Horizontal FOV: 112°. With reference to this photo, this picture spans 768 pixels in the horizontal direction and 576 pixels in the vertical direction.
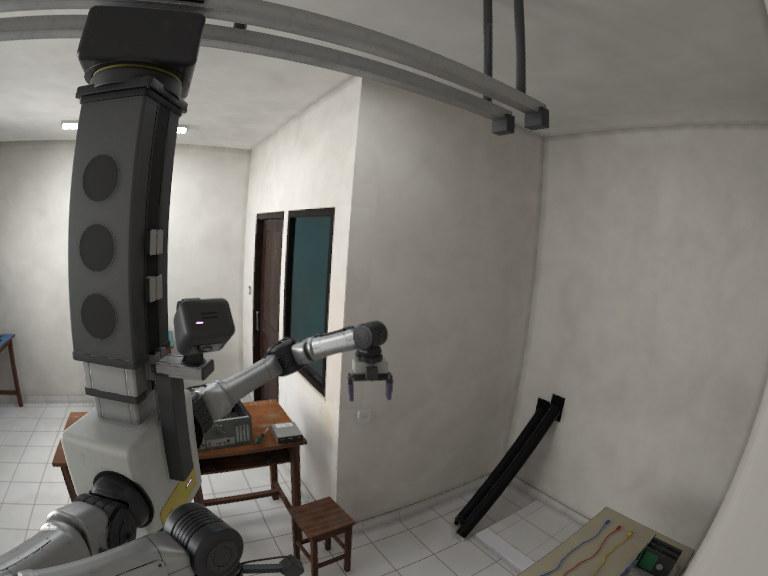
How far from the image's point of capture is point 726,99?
1282mm

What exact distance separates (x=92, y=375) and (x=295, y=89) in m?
2.147

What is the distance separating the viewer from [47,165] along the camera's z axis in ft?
9.602

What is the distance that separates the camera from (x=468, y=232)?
246.2cm

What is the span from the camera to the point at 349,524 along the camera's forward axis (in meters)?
1.912

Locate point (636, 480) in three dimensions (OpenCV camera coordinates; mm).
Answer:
(1703, 1298, 2059)

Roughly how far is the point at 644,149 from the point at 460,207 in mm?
1314

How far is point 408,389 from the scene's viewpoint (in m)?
2.401

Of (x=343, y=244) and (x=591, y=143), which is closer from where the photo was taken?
(x=343, y=244)

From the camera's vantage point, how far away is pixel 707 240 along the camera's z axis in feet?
5.725

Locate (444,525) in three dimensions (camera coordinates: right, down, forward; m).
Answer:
(0.441, 1.730, 2.494)

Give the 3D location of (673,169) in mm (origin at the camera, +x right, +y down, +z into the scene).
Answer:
(1784, -730, 1899)

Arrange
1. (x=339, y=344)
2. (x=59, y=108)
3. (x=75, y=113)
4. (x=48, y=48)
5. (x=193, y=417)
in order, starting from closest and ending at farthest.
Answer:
(x=193, y=417)
(x=339, y=344)
(x=48, y=48)
(x=59, y=108)
(x=75, y=113)

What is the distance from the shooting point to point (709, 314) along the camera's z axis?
1.741 metres

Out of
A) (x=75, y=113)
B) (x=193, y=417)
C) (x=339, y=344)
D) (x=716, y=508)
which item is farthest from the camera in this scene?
(x=75, y=113)

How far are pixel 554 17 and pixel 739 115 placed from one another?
133.0 cm

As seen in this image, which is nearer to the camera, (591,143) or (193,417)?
(193,417)

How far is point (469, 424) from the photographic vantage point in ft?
9.097

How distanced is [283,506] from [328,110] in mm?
2785

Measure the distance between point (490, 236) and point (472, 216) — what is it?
218 mm

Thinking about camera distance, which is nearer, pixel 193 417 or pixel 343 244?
pixel 193 417

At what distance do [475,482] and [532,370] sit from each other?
104.9cm

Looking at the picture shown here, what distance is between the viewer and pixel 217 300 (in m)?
0.607
